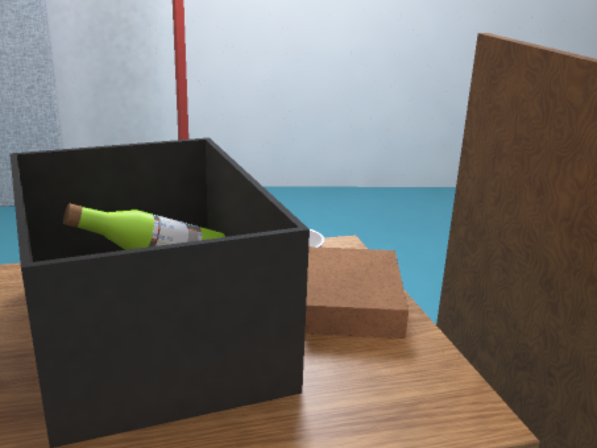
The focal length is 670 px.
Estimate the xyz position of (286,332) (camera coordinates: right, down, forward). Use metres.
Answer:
(-0.014, 0.128, 0.780)

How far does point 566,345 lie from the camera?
103.0cm

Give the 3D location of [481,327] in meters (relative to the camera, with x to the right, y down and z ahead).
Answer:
(0.342, 0.195, 1.265)

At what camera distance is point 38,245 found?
1024 millimetres

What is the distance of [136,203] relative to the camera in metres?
1.062

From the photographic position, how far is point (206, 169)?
1087 mm

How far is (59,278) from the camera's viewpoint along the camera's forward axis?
64.9 cm

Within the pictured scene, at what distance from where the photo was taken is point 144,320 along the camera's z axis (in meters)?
0.701

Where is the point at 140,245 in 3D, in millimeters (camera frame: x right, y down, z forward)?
(-225, 31, 945)

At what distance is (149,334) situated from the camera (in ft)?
2.328

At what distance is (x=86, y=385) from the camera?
70.2 cm

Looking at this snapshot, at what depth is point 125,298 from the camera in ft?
2.243
